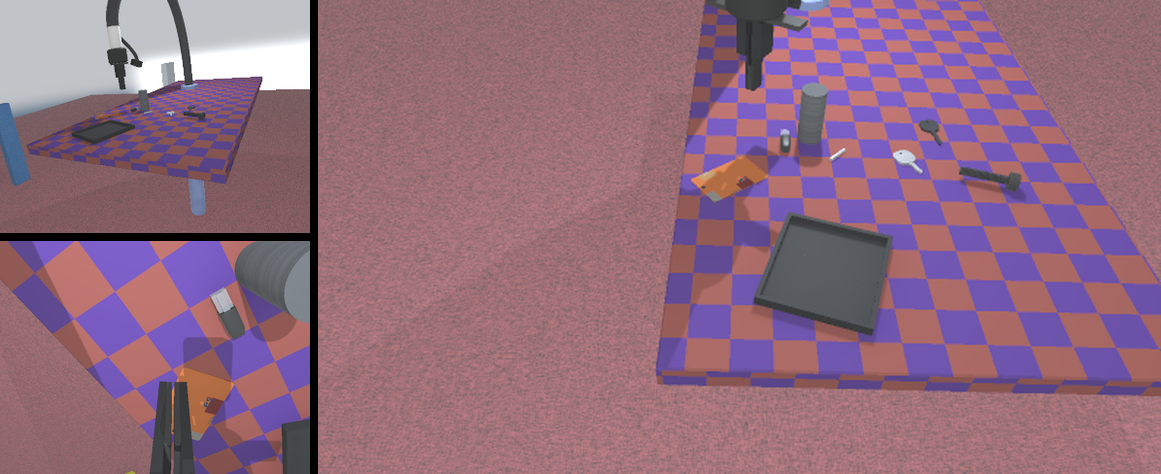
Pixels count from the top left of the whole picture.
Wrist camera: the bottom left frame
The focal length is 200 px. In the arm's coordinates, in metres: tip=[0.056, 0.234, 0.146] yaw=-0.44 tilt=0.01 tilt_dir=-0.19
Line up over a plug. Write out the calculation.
Plug: at (228, 313)
Spot straight below the gripper: (172, 331)
Offset right in the image ~ 0.041 m
Offset up in the image ~ 0.020 m
Image right, in the arm's axes = (cos(yaw), sin(yaw)) = (cos(-0.44), sin(-0.44)) = (0.905, -0.426)
Image up, in the arm's axes = (-sin(yaw), cos(yaw)) = (0.426, 0.905)
Move = offset right * image right + offset up * image up = 0.041 * (0.905, -0.426) + 0.020 * (0.426, 0.905) = (0.046, 0.001) m
Target = tip + move = (0.056, 0.234) + (0.046, 0.001) = (0.102, 0.235) m
Length of the move = sqrt(0.046**2 + 0.001**2) = 0.046 m
Lined up already (within 0.02 m)? 0.046 >= 0.02, so no
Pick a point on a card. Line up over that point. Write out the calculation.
Card: at (202, 398)
Spot straight below the gripper: (172, 331)
Offset right in the image ~ 0.031 m
Offset up in the image ~ -0.072 m
Image right, in the arm's axes = (cos(yaw), sin(yaw)) = (cos(-0.44), sin(-0.44)) = (0.905, -0.426)
Image up, in the arm's axes = (-sin(yaw), cos(yaw)) = (0.426, 0.905)
Move = offset right * image right + offset up * image up = 0.031 * (0.905, -0.426) + (-0.072) * (0.426, 0.905) = (-0.003, -0.078) m
Target = tip + move = (0.056, 0.234) + (-0.003, -0.078) = (0.053, 0.156) m
Length of the move = sqrt((-0.003)**2 + (-0.078)**2) = 0.078 m
Lined up already (within 0.02 m)? 0.078 >= 0.02, so no
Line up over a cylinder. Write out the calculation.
Cylinder: at (297, 276)
Spot straight below the gripper: (172, 331)
Offset right in the image ~ 0.049 m
Offset up in the image ~ 0.056 m
Image right, in the arm's axes = (cos(yaw), sin(yaw)) = (cos(-0.44), sin(-0.44)) = (0.905, -0.426)
Image up, in the arm's axes = (-sin(yaw), cos(yaw)) = (0.426, 0.905)
Move = offset right * image right + offset up * image up = 0.049 * (0.905, -0.426) + 0.056 * (0.426, 0.905) = (0.068, 0.030) m
Target = tip + move = (0.056, 0.234) + (0.068, 0.030) = (0.124, 0.264) m
Length of the move = sqrt(0.068**2 + 0.030**2) = 0.074 m
Lined up already (within 0.02 m)? 0.074 >= 0.02, so no
